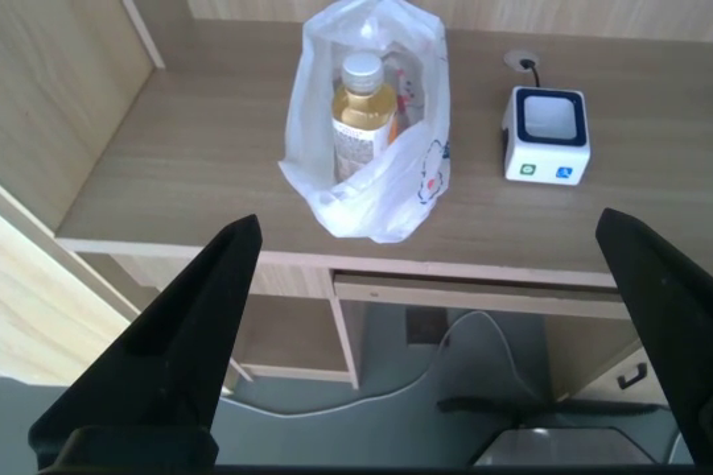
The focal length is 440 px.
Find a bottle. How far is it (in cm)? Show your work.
Location: (365, 104)
Edge pixels: (333, 117), (395, 117)
Span in pixels = 395 - 333 = 62 px
True span ≈ 6.2 cm
Distance = focal length · true span / span in pixels = 440 · 6.2 / 62 = 44.0 cm
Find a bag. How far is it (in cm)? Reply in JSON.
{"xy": [374, 206], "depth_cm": 42.0}
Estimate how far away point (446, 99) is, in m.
0.49
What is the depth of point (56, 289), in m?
0.61
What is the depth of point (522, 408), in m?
1.08
